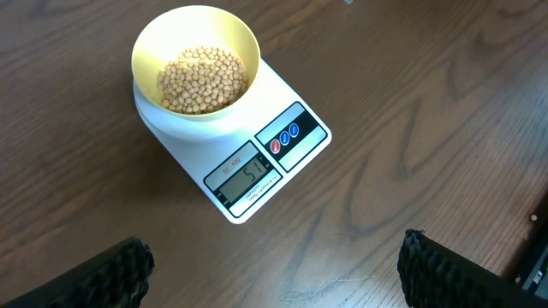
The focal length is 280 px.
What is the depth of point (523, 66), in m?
0.40
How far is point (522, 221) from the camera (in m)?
0.33
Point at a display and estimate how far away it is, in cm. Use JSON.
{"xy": [249, 174], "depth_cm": 30.1}
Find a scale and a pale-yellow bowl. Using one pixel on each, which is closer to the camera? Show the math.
Scale: pixel (287, 89), depth ≈ 32.9 cm
Pale-yellow bowl: pixel (150, 38), depth ≈ 26.8 cm
Comparison: 26.8 < 32.9
Closer to the camera: pale-yellow bowl
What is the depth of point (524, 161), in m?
0.35
